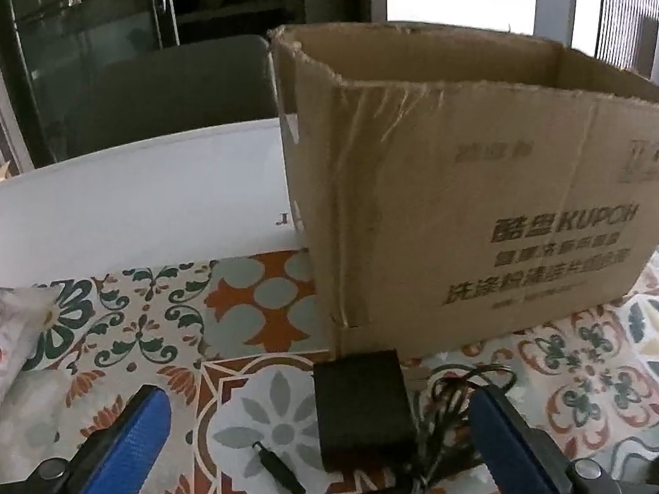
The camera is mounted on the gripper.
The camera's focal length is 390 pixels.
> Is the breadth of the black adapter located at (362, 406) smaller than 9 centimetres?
yes
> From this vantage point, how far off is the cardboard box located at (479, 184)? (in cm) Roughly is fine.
13
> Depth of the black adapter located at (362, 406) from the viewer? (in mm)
163
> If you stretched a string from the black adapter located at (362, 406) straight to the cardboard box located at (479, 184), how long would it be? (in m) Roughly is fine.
0.10
